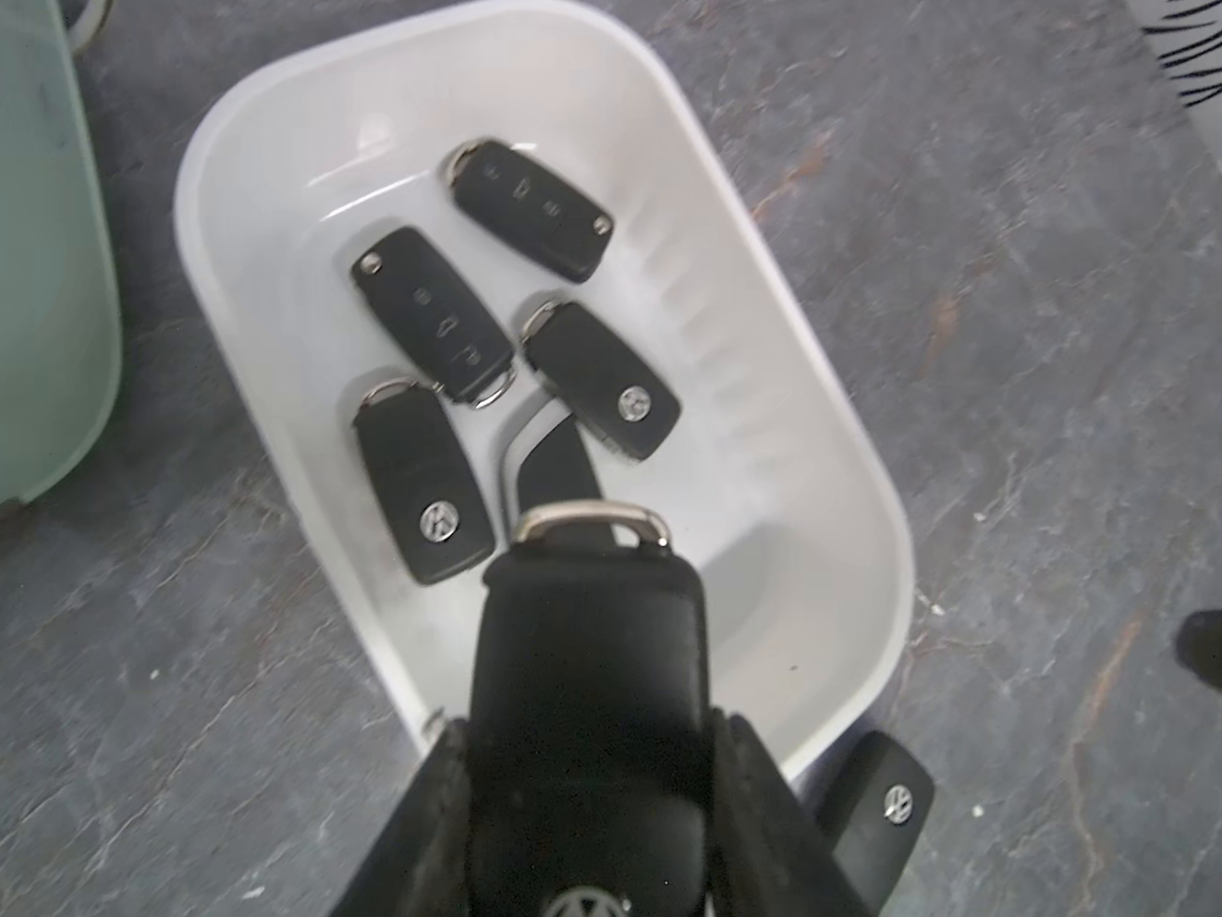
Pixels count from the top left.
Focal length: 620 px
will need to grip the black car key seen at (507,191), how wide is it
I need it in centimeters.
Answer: 3.4 centimeters
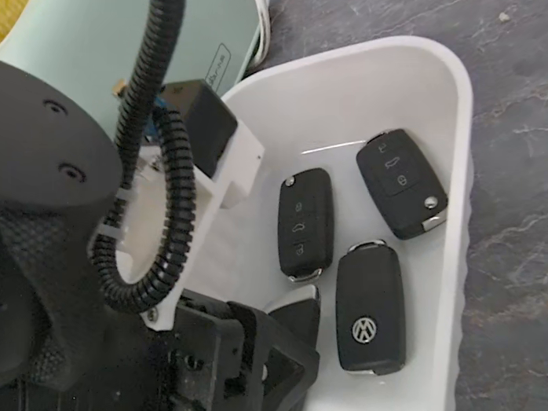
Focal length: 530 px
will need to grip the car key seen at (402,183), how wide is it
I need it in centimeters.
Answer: 3.4 centimeters
